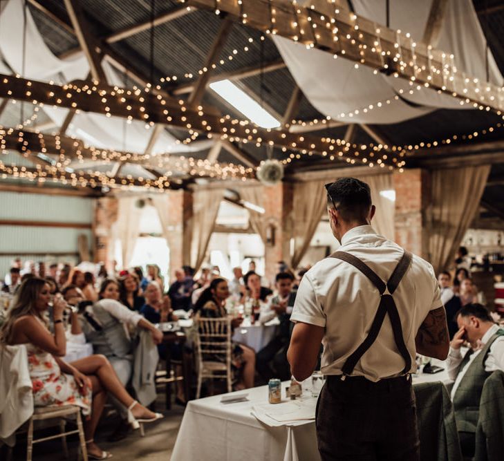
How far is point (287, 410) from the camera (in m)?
2.648
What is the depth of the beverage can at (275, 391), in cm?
289.3
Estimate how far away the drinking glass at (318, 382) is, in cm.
305.7
